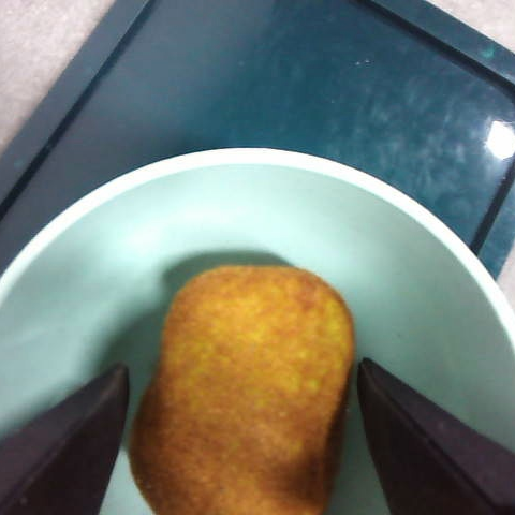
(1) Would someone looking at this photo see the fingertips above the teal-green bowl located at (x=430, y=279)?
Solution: No.
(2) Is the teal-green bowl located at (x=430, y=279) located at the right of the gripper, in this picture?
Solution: Yes.
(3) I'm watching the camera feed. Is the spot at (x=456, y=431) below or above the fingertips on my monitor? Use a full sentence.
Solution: The spot at (x=456, y=431) appears below the fingertips in the shot.
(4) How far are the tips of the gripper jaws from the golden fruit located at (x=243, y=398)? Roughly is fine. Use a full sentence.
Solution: Right now, the golden fruit located at (x=243, y=398) is 0.01 m from the gripper tips.
